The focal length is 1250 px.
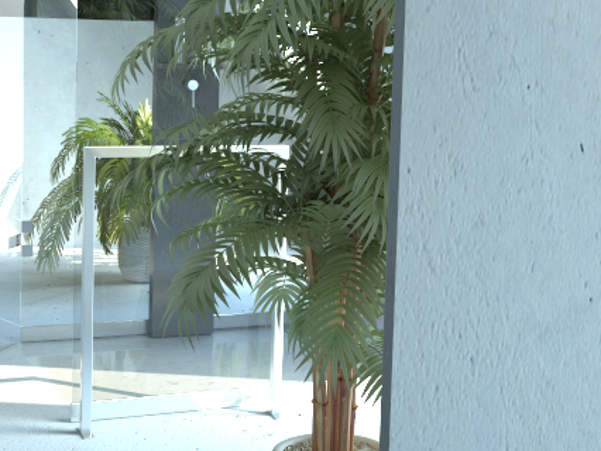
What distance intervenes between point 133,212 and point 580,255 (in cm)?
66

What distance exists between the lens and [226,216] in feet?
5.30

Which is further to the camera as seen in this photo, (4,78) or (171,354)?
(171,354)

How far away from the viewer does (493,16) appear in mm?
1690

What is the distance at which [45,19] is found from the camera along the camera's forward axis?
1496 millimetres

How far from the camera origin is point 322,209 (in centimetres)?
166

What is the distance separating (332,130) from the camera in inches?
64.9

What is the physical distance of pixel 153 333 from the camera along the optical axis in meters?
1.61

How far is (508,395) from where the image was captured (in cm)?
180

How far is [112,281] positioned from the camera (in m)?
1.58

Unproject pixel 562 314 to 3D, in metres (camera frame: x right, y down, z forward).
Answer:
(0.38, 0.13, 1.81)

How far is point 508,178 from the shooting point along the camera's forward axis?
5.71 ft

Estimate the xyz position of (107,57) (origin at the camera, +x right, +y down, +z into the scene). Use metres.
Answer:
(-0.23, -0.21, 1.53)

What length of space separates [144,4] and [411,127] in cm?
39

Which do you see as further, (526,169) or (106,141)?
(526,169)

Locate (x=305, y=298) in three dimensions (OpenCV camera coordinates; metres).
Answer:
(0.01, 0.10, 1.68)

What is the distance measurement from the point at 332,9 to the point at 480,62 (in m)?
0.23

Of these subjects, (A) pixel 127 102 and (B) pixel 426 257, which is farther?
(B) pixel 426 257

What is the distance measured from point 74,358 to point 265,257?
27cm

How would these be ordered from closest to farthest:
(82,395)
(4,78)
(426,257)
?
(4,78)
(82,395)
(426,257)

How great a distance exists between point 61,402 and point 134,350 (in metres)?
0.11

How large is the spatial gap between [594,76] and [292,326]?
1.83 ft

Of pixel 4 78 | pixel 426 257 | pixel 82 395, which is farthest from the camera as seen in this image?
pixel 426 257
